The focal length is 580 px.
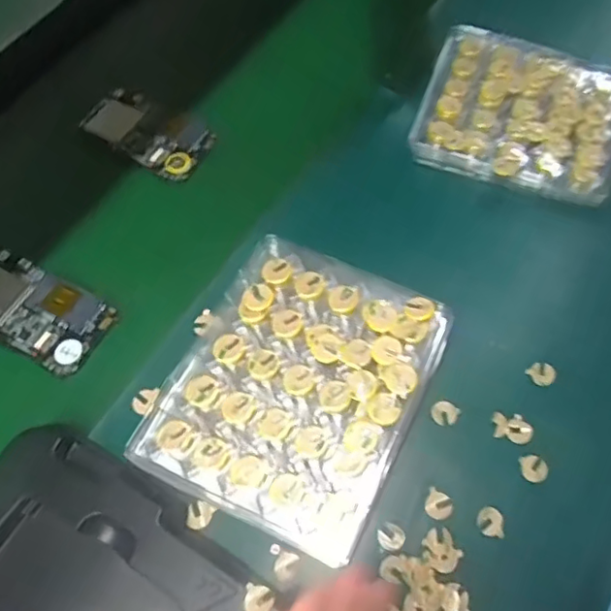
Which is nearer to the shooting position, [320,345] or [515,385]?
[320,345]

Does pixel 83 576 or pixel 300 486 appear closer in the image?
pixel 300 486

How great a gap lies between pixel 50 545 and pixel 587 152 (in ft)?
1.610

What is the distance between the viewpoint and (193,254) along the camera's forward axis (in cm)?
54.8

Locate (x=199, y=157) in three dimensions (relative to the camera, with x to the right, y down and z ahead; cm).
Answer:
(-9.3, -13.3, 54.8)

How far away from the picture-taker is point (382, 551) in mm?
372

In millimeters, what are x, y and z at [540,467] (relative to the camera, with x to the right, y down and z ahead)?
(163, 113, 381)

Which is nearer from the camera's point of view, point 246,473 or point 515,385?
point 246,473

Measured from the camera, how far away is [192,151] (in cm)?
54.9

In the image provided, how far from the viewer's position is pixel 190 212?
54.6 centimetres

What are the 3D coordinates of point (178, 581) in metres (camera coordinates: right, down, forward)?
(-0.075, 0.169, 0.364)

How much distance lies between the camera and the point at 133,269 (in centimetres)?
54.9

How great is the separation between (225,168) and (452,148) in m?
0.199

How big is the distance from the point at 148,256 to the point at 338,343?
248 mm

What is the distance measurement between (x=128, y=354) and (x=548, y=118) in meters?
0.420

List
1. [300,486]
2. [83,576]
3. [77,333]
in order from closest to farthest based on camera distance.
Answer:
1. [300,486]
2. [83,576]
3. [77,333]

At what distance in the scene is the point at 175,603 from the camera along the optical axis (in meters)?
0.361

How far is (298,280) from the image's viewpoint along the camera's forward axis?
15.74 inches

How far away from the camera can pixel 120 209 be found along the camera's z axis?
0.555 meters

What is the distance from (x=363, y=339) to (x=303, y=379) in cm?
4.6

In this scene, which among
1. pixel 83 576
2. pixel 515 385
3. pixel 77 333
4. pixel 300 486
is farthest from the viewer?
pixel 515 385

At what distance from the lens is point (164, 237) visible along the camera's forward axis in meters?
0.549

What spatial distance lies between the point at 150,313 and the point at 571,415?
1.325 ft
